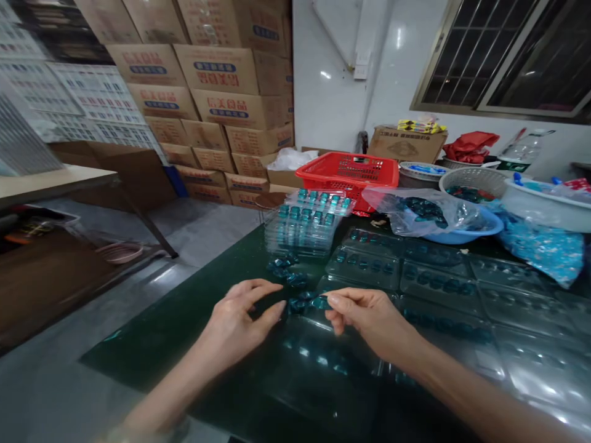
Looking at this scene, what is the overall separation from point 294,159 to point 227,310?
1.453 m

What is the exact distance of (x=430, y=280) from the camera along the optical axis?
14.94 inches

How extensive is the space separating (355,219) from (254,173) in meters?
1.322

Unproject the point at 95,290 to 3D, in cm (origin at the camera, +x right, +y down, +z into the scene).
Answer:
(-108.1, 50.6, 131.9)

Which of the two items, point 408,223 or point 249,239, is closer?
point 408,223

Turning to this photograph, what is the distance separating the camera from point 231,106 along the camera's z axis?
4.329ft

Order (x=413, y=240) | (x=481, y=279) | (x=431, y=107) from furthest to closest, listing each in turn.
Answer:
(x=431, y=107), (x=413, y=240), (x=481, y=279)

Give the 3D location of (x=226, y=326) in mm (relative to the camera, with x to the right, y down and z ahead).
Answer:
(-67, 142, 219)

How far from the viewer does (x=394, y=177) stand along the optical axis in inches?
23.02

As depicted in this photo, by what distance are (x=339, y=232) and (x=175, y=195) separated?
2042mm

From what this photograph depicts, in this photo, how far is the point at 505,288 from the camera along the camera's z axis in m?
0.347

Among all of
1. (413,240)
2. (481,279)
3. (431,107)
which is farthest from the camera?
(431,107)

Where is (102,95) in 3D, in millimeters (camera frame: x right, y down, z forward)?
(-1453, -1311, 1751)

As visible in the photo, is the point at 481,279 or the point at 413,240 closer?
the point at 481,279

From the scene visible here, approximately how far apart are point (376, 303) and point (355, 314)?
1.15 inches

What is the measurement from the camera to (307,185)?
26.31 inches

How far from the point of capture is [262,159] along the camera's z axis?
1.527 meters

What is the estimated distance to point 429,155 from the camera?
0.997 m

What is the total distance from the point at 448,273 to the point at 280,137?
155.7 centimetres

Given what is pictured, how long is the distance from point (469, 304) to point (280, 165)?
139.0 cm

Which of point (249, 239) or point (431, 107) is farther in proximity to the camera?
point (431, 107)

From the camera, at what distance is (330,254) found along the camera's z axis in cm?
46.1

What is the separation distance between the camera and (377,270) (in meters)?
0.414
